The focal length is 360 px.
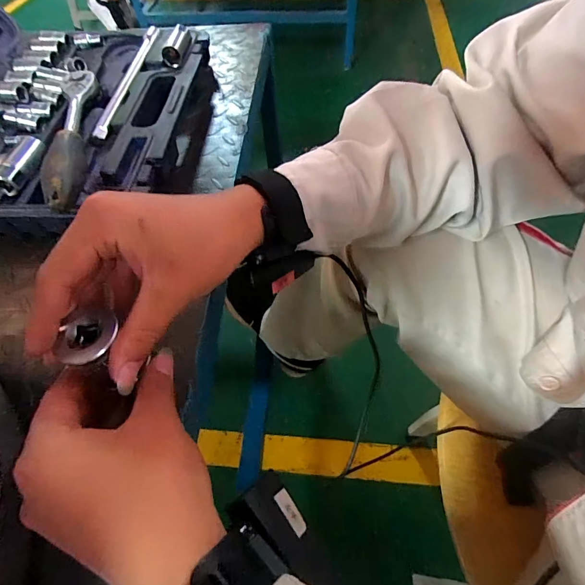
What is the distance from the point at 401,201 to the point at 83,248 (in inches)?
8.71

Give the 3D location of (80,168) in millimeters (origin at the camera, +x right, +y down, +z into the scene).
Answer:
(-195, -114, 332)

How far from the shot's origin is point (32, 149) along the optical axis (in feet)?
1.187

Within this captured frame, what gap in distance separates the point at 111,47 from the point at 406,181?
491 millimetres

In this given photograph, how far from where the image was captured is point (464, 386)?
416mm

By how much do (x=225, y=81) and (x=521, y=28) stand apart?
0.378m

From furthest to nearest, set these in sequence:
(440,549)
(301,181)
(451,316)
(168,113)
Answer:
(440,549), (168,113), (451,316), (301,181)

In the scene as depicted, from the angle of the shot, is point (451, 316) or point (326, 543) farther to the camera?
point (326, 543)

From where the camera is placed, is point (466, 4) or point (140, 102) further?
point (466, 4)

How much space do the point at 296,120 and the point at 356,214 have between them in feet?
5.477

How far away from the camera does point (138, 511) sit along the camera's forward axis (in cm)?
16.0

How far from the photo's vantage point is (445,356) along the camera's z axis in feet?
1.325

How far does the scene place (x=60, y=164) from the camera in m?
0.323

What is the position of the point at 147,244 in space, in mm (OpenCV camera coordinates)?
(-81, -27, 201)

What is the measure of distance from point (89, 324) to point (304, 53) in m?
1.728

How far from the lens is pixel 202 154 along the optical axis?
0.420 m

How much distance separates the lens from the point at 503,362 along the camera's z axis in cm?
37.0

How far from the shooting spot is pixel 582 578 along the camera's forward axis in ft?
0.689

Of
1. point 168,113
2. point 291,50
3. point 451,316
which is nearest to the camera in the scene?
point 451,316

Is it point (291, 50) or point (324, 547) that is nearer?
point (324, 547)

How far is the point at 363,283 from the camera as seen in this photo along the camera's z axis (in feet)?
1.272

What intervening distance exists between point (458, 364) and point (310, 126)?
5.512 feet

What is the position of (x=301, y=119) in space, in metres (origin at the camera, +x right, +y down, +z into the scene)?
(0.043, -0.839, 1.747)
